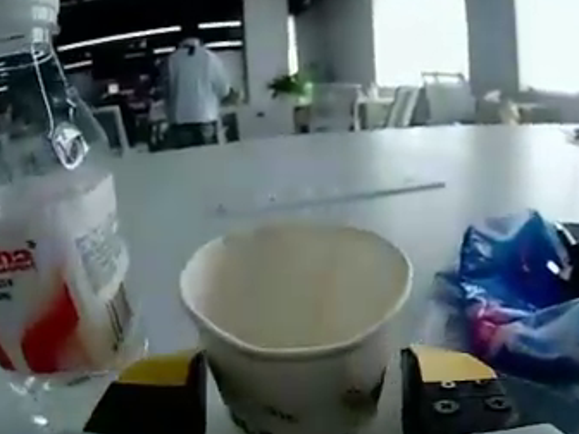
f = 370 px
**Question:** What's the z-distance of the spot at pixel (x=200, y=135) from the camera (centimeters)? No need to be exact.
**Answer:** Looks like 268 centimeters.

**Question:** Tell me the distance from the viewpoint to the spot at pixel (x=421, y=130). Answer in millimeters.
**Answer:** The camera is 992 millimeters from the spot at pixel (x=421, y=130).

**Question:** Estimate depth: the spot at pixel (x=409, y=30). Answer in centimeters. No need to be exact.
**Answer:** The spot at pixel (x=409, y=30) sits about 341 centimeters away.

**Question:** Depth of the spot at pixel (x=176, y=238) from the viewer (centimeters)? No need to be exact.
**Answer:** The spot at pixel (x=176, y=238) sits about 35 centimeters away.

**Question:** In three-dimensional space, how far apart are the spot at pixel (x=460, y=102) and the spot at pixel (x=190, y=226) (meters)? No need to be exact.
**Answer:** The distance is about 2.26 meters.

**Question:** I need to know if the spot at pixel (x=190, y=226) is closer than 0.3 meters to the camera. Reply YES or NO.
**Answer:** NO

